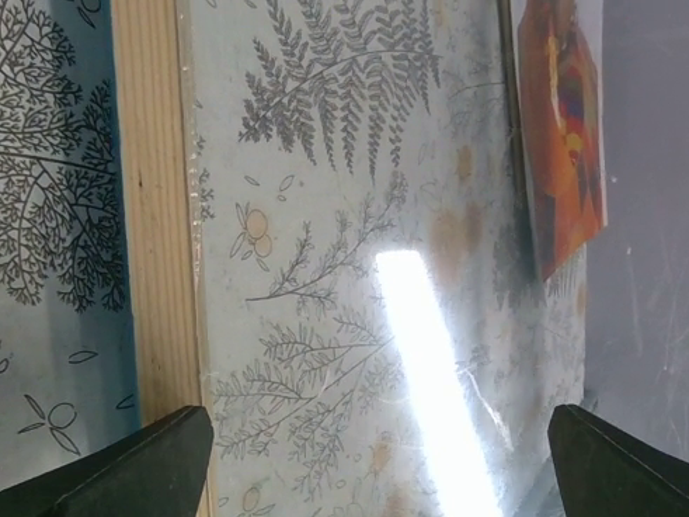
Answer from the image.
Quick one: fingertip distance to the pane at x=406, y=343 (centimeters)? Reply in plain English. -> 15.4 centimeters from the fingertips.
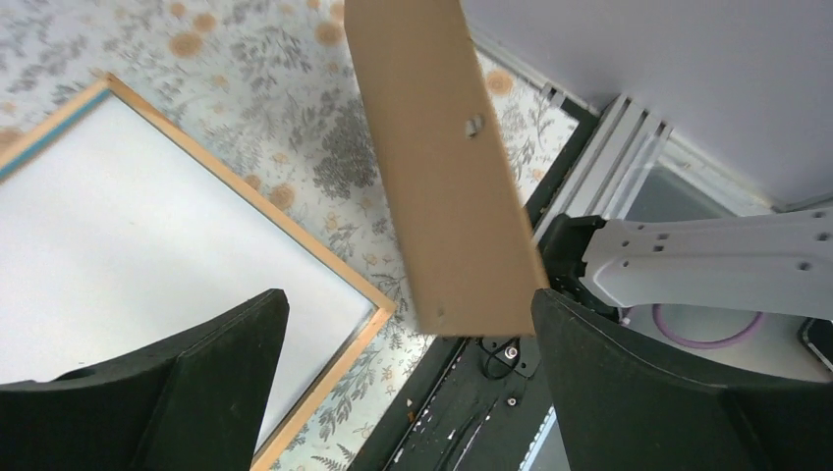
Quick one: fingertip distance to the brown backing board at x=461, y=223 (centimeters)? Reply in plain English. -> 14.5 centimeters from the fingertips.
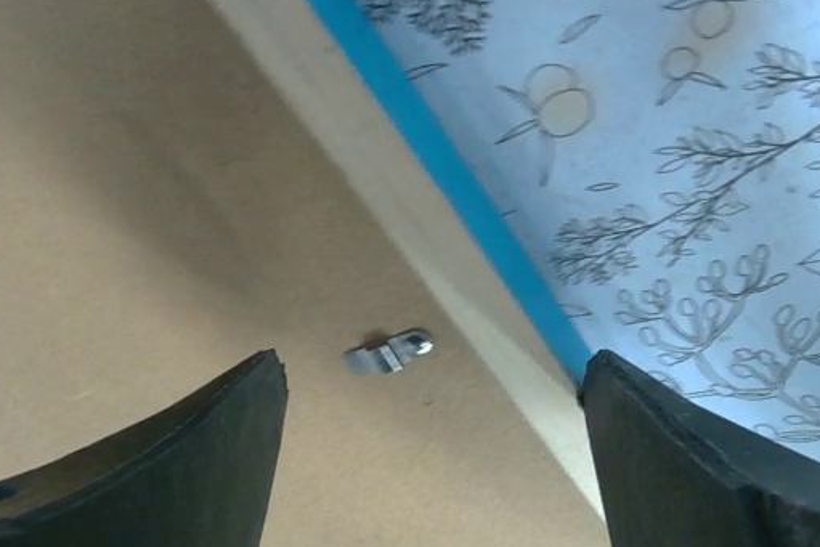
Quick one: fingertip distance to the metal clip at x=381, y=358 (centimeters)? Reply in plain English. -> 2.0 centimeters from the fingertips.
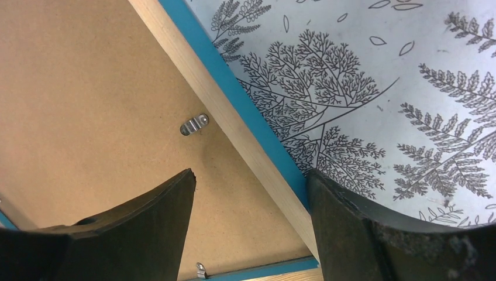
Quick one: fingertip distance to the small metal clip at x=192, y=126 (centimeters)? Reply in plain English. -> 4.6 centimeters from the fingertips.
